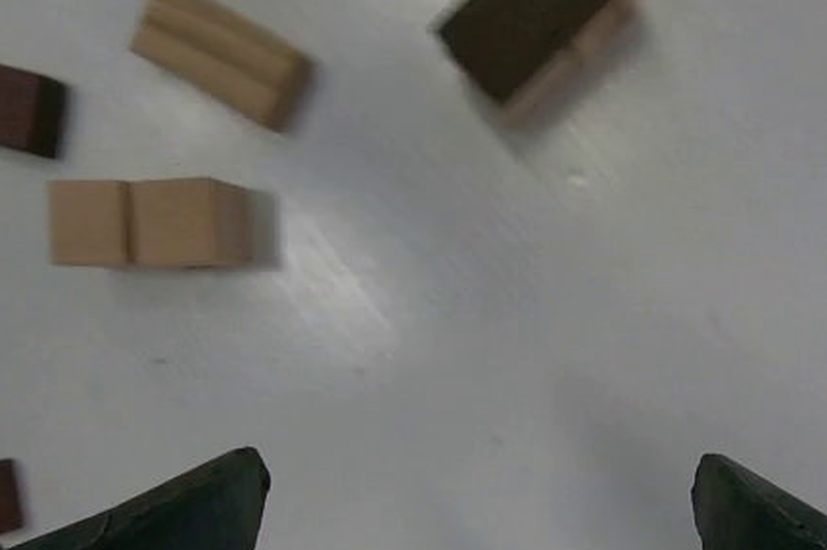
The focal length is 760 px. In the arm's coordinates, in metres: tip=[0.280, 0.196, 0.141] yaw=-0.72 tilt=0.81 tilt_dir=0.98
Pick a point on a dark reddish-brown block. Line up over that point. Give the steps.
Dark reddish-brown block: pixel (16, 112)
Going straight down, the gripper lands at: (543, 399)
Error right in the picture: about -0.197 m
Error up in the picture: about 0.108 m
Picture right, in the arm's axes = (cos(yaw), sin(yaw)) = (cos(-0.72), sin(-0.72)) = (0.752, -0.659)
Picture up, in the arm's axes = (-sin(yaw), cos(yaw)) = (0.659, 0.752)
Move = error right * picture right + error up * picture up = -0.197 * (0.752, -0.659) + 0.108 * (0.659, 0.752) = (-0.077, 0.211) m
Goal = tip + move = (0.280, 0.196) + (-0.077, 0.211) = (0.203, 0.407) m
Distance to move = sqrt((-0.077)^2 + 0.211^2) = 0.225 m
Lined up before the move (within 0.02 m)? 0.225 >= 0.02, so no
